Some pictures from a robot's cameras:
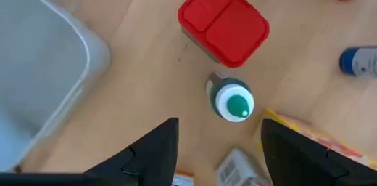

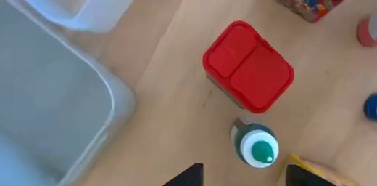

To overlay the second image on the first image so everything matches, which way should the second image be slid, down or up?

Up

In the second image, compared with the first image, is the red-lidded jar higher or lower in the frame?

Lower

